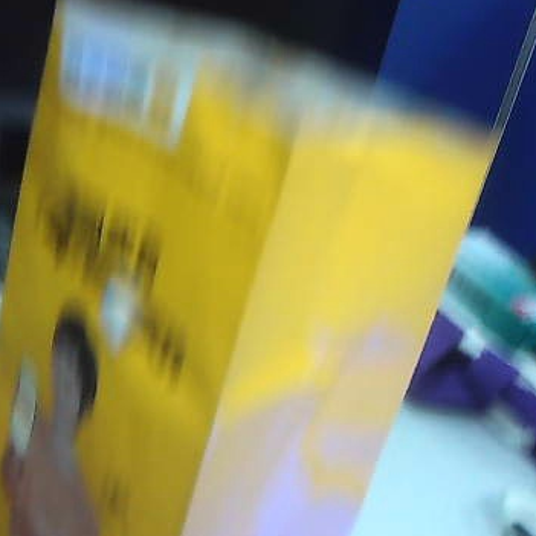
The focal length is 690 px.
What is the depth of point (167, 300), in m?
0.200
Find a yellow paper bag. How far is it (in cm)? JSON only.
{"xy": [246, 347], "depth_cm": 18.5}
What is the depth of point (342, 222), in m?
0.191
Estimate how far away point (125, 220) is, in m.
0.214
